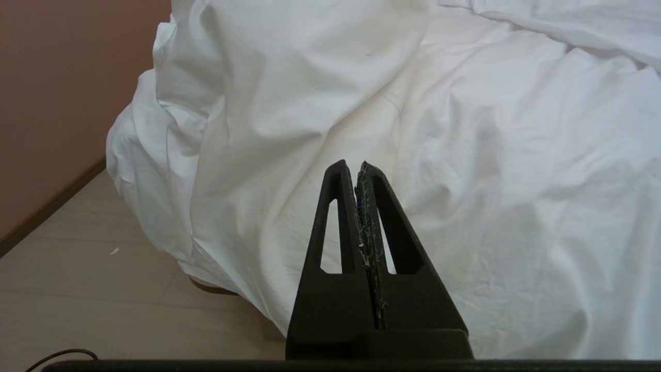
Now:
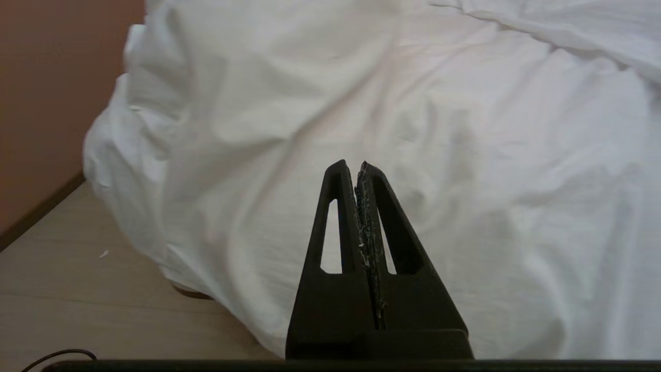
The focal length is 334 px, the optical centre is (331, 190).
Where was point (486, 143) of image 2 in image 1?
[512, 139]
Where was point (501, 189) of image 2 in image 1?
[527, 183]
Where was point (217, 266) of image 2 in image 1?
[245, 260]
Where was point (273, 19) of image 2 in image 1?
[311, 17]
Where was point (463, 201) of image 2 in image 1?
[490, 195]
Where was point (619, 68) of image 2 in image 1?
[638, 66]
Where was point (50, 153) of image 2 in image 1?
[60, 152]
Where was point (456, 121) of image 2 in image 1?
[481, 117]
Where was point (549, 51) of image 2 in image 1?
[566, 50]
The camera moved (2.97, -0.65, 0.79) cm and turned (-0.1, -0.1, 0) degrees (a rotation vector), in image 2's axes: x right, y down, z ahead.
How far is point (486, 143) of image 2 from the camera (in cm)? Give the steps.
In image 1: (512, 139)
Lens distortion: small
With the camera's turn undone = (512, 139) rotated by (0.1, 0.1, 0) degrees = (513, 138)
Disparity in x = 513 - 486 = 27 px
Pixels from centre = 513 - 331 = 182 px
Depth = (focal length * move right - pixels from centre * move ahead) / disparity = (334 * 2.97 - 182 * 0.79) / 27 = (991.98 - 143.78) / 27 = 848.2 / 27 = 31.4 cm
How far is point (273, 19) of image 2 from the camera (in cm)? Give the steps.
In image 1: (311, 17)
Lens distortion: small
With the camera's turn undone = (311, 17) rotated by (0.1, 0.1, 0) degrees = (312, 16)
Disparity in x = 312 - 273 = 39 px
Pixels from centre = 312 - 331 = -19 px
Depth = (focal length * move right - pixels from centre * move ahead) / disparity = (334 * 2.97 - (-19) * 0.79) / 39 = (991.98 - (-15.01)) / 39 = 1006.99 / 39 = 25.8 cm
